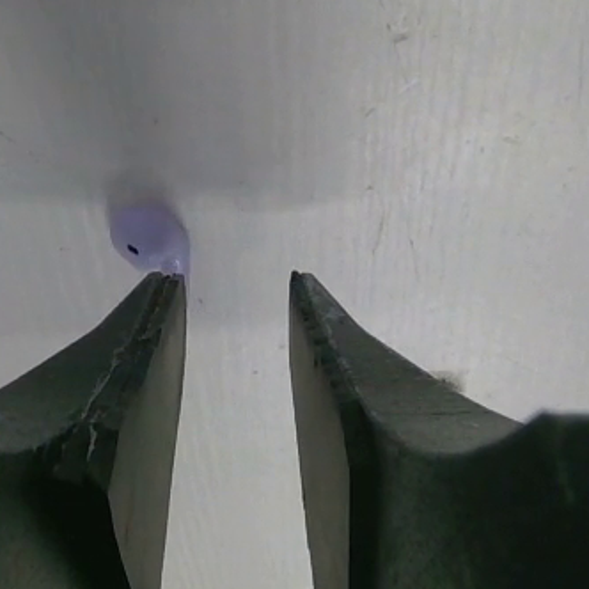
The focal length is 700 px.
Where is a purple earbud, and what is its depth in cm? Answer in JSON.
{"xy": [148, 233], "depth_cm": 17.0}
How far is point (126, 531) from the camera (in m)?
0.078
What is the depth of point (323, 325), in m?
0.108
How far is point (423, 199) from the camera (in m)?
0.166
